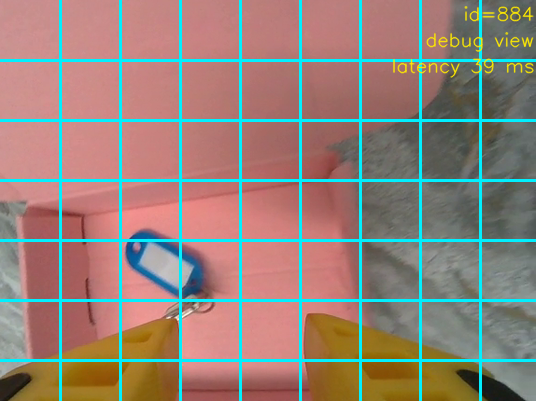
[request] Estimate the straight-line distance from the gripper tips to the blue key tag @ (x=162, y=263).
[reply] Around 10.6 cm.
